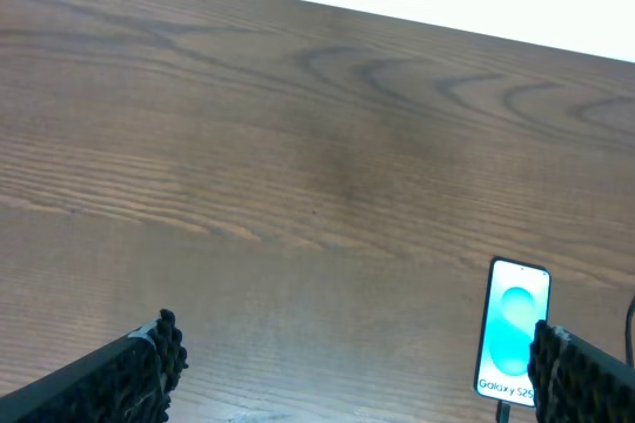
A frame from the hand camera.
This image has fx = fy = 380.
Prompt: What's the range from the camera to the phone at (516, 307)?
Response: Roughly 45.3 centimeters

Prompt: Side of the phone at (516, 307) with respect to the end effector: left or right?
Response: Right

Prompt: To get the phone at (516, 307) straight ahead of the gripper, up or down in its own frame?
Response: Down

